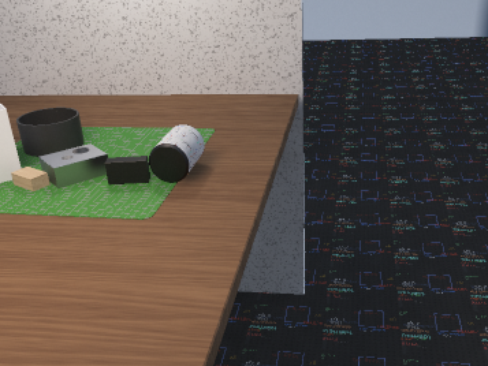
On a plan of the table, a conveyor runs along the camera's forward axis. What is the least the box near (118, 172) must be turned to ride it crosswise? 0 degrees
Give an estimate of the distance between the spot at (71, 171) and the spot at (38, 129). 18.1 cm
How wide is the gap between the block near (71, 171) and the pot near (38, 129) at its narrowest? 8.7 cm
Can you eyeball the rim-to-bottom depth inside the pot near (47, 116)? 5.9 cm
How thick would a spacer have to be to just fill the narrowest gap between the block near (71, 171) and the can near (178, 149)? 9.2 cm
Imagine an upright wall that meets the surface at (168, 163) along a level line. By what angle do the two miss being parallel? 0 degrees
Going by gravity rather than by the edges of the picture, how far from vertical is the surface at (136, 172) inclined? 0 degrees
